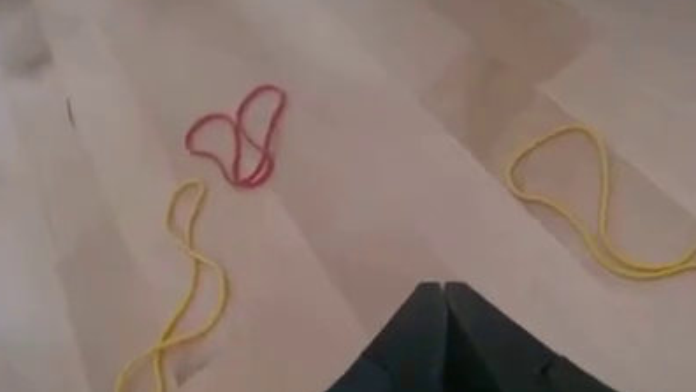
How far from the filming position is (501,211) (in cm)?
26.2

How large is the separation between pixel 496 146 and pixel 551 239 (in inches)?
2.27

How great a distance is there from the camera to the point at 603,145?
25.7 cm

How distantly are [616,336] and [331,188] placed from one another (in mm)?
159

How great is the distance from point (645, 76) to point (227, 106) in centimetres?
24.5

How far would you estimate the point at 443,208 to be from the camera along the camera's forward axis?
0.903ft

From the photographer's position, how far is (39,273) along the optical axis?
1.209 feet

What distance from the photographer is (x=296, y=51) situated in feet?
1.233

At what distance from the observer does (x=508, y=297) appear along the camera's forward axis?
0.789 ft

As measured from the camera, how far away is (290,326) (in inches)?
10.90

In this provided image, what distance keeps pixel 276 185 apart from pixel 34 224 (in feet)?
0.610

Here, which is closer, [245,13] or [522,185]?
[522,185]

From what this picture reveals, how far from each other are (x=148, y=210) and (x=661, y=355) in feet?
0.948

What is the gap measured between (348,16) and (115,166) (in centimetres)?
18.3

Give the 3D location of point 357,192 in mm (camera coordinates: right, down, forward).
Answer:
(6, -2, 301)

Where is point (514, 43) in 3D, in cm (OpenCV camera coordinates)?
(9.0, -8.3, 30.8)

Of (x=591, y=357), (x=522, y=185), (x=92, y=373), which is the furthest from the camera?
(x=92, y=373)

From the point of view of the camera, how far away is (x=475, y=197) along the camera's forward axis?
0.271 m

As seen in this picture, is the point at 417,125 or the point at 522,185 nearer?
the point at 522,185

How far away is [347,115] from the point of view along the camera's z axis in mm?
331

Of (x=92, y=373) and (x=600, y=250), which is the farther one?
(x=92, y=373)

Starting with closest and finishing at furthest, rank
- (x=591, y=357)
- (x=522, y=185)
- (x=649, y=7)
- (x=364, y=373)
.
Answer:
(x=364, y=373) → (x=591, y=357) → (x=522, y=185) → (x=649, y=7)

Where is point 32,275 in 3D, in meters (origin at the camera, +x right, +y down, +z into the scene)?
(-0.199, 0.050, 0.371)
